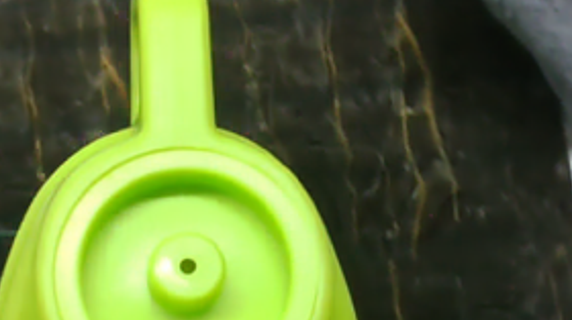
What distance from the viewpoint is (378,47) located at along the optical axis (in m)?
0.463

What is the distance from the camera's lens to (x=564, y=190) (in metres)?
0.478

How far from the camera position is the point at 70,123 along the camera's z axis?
43.3 cm

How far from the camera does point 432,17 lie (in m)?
0.468

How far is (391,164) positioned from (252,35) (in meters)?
0.093

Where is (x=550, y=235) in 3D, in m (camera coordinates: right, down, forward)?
(0.132, 0.038, 0.475)

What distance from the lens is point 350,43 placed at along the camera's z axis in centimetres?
46.0

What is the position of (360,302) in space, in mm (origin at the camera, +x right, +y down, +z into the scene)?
(36, 70, 457)

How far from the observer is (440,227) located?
46.5 cm

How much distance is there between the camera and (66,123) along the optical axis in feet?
1.419

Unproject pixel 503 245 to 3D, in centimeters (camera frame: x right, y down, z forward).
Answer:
(10.8, 4.3, 47.1)

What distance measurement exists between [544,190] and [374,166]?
0.087 metres

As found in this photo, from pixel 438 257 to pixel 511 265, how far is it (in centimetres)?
3.8

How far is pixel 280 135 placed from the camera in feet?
1.484

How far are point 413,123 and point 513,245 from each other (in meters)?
0.079

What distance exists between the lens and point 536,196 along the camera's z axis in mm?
475

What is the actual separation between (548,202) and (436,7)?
11.3 cm
